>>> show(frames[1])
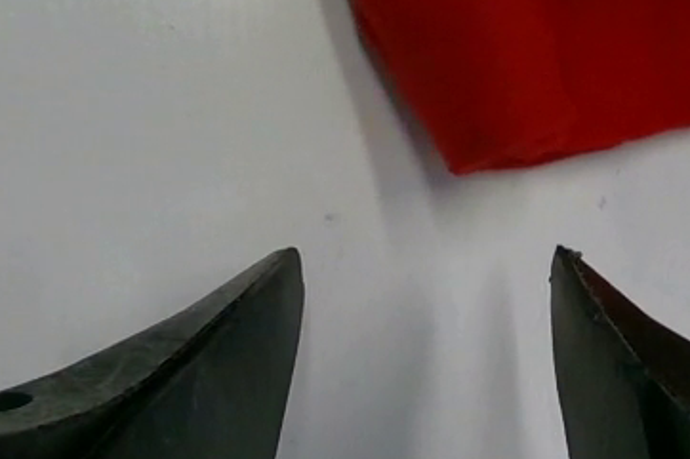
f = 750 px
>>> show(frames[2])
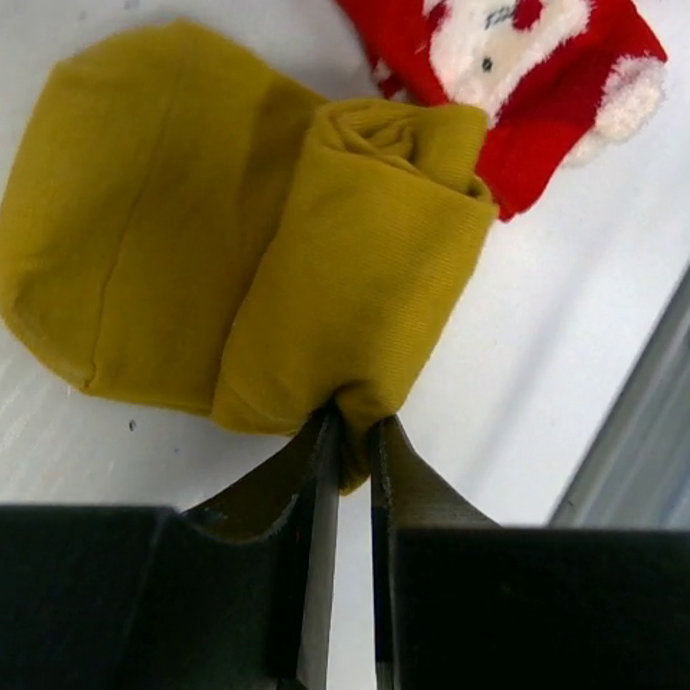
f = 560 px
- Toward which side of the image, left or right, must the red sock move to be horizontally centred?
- Left
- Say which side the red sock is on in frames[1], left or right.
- Right
